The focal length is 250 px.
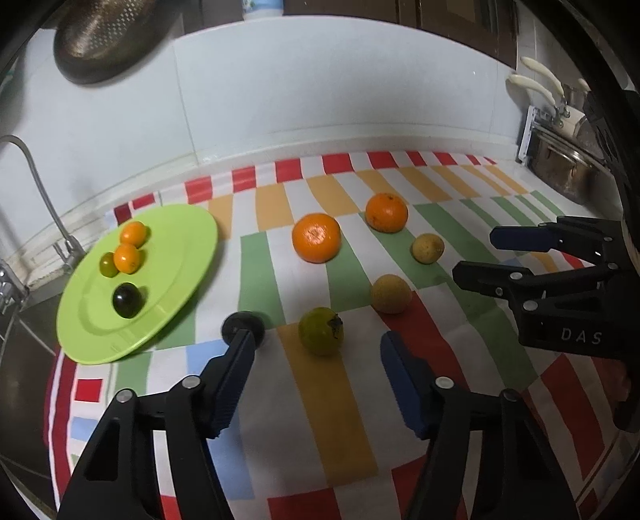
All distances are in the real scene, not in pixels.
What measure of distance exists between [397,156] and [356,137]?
7.6cm

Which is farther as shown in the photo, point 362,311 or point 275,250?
point 275,250

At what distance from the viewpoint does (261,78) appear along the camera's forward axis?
250 millimetres

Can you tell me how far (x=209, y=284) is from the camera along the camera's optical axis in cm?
19.7

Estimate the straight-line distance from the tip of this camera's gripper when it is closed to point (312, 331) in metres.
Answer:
0.006

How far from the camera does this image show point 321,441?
110 millimetres

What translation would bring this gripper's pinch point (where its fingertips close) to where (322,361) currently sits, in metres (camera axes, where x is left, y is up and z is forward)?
(-0.003, -0.020, 0.015)

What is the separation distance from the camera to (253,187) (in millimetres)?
318

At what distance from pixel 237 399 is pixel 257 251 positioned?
0.157 m

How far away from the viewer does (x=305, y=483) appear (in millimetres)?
93

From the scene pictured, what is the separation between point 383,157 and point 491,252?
9.09 inches

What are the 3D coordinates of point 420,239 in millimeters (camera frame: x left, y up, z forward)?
(-85, 26, 189)

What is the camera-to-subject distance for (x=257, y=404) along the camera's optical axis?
0.414 ft

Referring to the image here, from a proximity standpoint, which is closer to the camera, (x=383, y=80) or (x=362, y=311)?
(x=362, y=311)

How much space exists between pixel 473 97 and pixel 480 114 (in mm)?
46

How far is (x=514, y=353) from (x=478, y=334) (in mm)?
36

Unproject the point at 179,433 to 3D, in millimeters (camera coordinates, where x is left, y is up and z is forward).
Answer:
(37, -44, 48)

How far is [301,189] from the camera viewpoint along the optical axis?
0.991 ft

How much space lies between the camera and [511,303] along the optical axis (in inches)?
3.63

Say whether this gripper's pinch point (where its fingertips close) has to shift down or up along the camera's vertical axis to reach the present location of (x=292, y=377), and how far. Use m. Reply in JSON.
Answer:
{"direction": "down", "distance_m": 0.029}

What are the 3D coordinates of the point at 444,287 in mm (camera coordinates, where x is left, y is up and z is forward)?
(-102, -12, 179)

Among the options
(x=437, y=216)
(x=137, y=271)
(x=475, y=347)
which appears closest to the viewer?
(x=475, y=347)

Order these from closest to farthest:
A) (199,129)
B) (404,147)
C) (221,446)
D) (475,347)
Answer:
1. (221,446)
2. (475,347)
3. (199,129)
4. (404,147)

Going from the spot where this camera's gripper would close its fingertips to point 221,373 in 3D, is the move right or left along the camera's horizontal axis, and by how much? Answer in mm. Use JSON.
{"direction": "left", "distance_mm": 34}

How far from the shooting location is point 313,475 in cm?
9.6

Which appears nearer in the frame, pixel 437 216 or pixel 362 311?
pixel 362 311

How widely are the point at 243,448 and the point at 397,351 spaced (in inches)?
3.95
